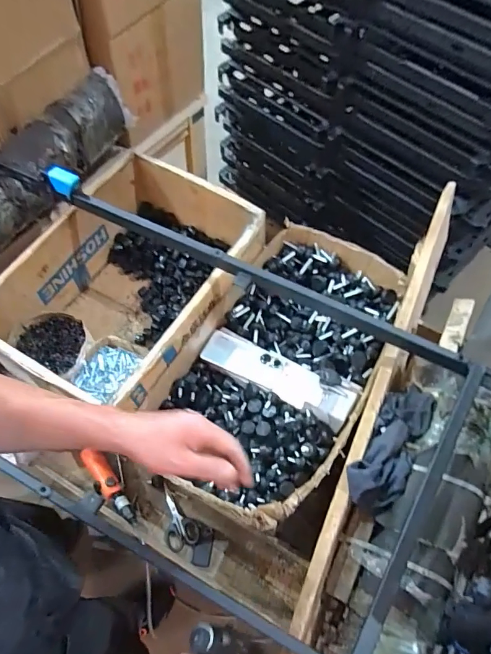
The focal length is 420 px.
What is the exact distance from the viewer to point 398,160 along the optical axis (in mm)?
1389

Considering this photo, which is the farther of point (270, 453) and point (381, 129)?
point (381, 129)

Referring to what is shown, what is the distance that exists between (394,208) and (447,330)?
719 millimetres

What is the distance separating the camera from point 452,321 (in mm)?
845

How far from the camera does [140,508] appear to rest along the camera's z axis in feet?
2.483

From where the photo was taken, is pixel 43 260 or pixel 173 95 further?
pixel 173 95

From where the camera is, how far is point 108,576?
3.820 feet

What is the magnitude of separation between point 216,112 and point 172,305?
3.785ft

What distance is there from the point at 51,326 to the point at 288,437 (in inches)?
21.13

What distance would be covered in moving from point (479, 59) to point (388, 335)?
30.68 inches

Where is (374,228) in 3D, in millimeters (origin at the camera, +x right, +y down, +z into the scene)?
(428, -285, 1537)

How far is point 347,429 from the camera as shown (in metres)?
0.692

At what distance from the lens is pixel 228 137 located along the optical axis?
1.883m

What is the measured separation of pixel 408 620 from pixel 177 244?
696 millimetres

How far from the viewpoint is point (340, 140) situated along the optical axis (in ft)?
4.897

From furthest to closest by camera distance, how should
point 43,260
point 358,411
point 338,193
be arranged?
point 338,193 > point 43,260 > point 358,411

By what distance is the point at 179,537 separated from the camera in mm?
721

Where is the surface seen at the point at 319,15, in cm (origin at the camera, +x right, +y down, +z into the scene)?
(19.6, -80.6, 139.9)

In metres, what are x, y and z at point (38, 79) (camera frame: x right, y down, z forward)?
(-0.488, -0.537, 1.113)

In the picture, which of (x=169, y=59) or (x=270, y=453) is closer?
(x=270, y=453)

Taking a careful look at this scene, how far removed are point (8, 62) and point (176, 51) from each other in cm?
45.2

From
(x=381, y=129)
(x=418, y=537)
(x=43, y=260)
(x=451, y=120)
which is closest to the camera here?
(x=418, y=537)

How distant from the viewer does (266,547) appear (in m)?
0.723
